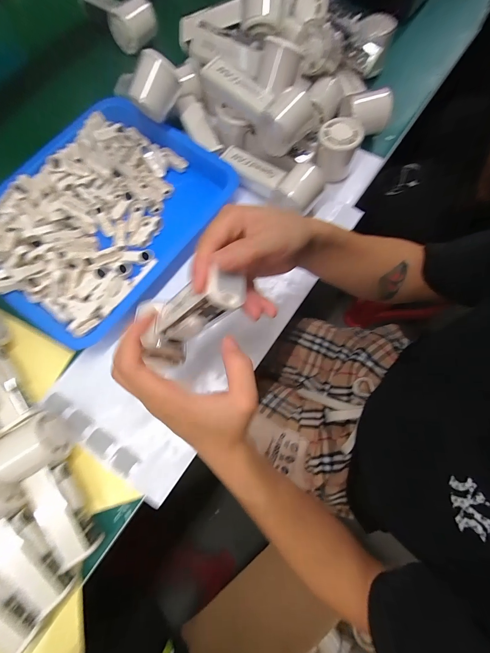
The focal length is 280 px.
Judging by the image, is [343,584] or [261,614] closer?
[343,584]

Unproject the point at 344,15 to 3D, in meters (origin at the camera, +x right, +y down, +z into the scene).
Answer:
(0.172, -0.533, 0.507)

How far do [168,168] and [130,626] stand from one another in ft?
3.024

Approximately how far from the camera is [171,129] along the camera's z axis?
1.397 ft

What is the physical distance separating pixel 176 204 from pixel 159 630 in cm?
88.4

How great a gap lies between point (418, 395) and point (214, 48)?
649 millimetres

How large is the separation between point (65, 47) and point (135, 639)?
1.218 meters

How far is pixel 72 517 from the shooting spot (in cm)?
28.3

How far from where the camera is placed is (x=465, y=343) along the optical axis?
0.524 metres

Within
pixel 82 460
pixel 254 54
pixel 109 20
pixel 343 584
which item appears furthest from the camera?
pixel 109 20

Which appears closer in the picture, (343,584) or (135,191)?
(343,584)

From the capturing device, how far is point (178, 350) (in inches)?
10.86

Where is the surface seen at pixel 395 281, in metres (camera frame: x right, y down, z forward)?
(0.184, -0.055, 0.352)

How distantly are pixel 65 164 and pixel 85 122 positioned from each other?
0.081m

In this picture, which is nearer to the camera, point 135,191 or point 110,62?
point 135,191

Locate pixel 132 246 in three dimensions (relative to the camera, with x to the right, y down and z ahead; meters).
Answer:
(-0.156, -0.111, 0.393)

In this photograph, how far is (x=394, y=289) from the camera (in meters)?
0.358

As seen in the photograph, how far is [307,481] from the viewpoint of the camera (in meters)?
0.491

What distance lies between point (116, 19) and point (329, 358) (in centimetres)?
68.3

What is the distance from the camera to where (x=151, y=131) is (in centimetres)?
43.9

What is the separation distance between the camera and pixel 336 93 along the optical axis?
45.3 centimetres

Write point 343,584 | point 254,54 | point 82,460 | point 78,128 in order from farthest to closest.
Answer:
point 78,128, point 254,54, point 82,460, point 343,584

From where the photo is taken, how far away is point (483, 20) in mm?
559
